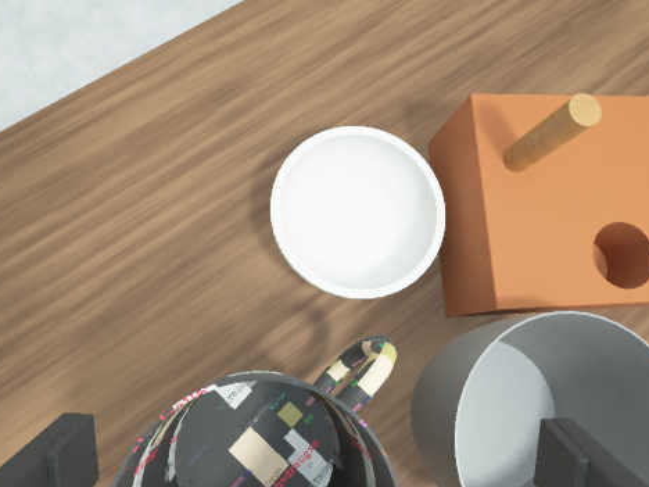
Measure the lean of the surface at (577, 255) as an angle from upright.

90 degrees

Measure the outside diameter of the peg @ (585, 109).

14mm

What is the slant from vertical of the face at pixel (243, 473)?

90 degrees

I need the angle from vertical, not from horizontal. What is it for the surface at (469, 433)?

90 degrees

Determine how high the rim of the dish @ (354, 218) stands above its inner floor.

29mm

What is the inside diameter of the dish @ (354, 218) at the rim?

87mm

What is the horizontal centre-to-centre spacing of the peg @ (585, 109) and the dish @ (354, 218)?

77mm

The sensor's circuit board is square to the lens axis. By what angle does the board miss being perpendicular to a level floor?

75 degrees

